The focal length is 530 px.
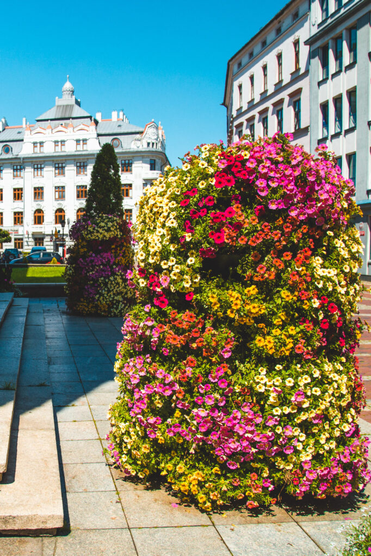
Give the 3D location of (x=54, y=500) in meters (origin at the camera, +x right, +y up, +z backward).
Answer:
(-0.78, -1.34, -3.18)

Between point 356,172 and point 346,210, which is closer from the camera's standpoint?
point 346,210

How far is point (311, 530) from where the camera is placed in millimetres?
3131

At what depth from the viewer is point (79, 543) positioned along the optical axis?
9.55 feet

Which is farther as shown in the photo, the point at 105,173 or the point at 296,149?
the point at 105,173

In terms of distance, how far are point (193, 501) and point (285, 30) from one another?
1404 inches

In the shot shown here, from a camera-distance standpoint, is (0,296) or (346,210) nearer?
(346,210)

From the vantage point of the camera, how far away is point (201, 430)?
326cm

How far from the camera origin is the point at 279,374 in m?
3.28

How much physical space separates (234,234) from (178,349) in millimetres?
836

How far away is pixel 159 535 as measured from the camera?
9.92 feet

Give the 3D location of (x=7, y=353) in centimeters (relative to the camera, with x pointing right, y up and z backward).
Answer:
(-219, -93, -653)

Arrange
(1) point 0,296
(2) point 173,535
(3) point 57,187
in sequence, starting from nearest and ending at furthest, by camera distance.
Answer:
(2) point 173,535
(1) point 0,296
(3) point 57,187

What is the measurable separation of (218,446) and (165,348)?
2.31 ft

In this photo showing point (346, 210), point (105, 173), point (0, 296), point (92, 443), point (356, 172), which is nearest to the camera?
point (346, 210)

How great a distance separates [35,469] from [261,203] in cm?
236

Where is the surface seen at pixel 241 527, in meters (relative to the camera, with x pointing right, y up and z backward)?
(0.33, -1.49, -3.16)

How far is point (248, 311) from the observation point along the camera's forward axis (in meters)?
3.29

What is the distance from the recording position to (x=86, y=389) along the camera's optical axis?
19.3 feet

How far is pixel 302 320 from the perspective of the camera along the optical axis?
334 cm

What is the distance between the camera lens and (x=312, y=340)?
3301 millimetres

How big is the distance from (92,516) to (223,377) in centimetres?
115

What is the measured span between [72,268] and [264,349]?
1010 centimetres
